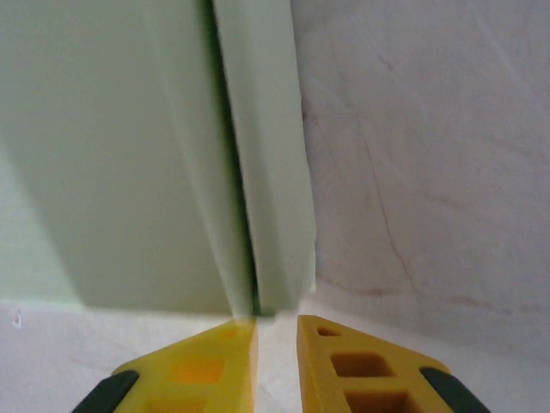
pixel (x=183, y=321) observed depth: 123 mm
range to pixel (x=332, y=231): 96 mm
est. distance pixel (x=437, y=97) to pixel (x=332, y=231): 43 mm
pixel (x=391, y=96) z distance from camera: 82 mm
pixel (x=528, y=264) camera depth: 83 mm
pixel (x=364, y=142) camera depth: 87 mm
